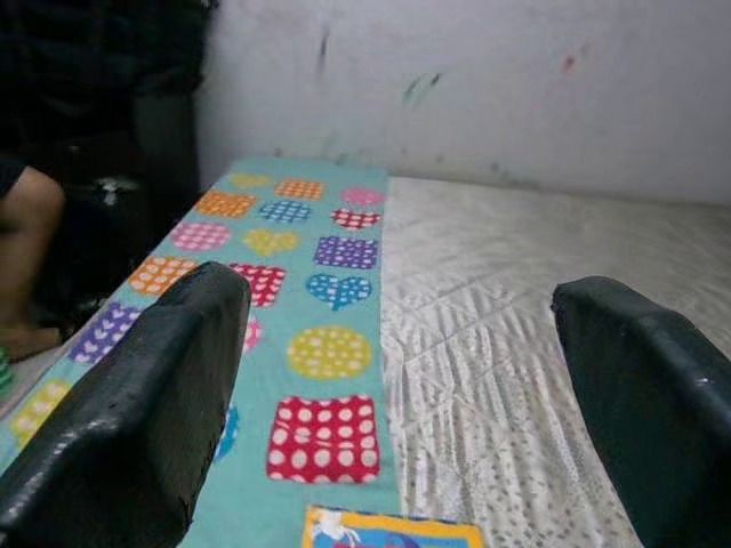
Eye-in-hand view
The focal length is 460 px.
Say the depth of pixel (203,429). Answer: roughly 7.7 centimeters
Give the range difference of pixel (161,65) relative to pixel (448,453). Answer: roughly 46.8 centimeters
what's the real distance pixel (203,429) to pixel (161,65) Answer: roughly 113.7 centimeters
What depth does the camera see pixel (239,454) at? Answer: roughly 52.5 centimeters
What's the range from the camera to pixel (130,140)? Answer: roughly 108.5 centimeters
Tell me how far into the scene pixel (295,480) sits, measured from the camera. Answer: roughly 50.1 centimeters
